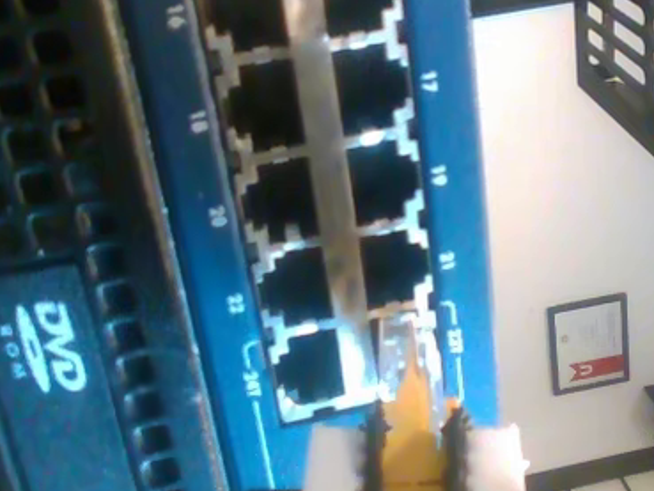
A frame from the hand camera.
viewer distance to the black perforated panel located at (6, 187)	5in.
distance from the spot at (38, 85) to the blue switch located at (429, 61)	2in.
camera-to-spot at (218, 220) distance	6in.
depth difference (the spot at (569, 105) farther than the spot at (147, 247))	168in.
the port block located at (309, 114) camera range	6in.
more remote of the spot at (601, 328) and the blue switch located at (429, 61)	The spot at (601, 328).
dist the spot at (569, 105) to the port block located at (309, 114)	174in.
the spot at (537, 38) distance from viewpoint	163in.
